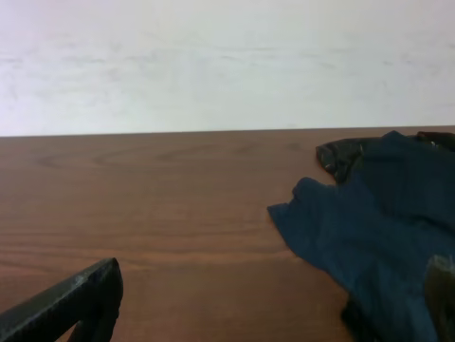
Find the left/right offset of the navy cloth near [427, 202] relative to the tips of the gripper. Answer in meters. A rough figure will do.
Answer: 0.17 m right
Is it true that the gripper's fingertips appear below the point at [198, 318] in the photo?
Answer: no
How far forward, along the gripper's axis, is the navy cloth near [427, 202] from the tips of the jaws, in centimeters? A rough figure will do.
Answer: 22 cm
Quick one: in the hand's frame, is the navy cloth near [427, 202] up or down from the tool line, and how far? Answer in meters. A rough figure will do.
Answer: 0.10 m down
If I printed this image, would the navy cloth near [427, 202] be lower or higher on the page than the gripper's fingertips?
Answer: higher
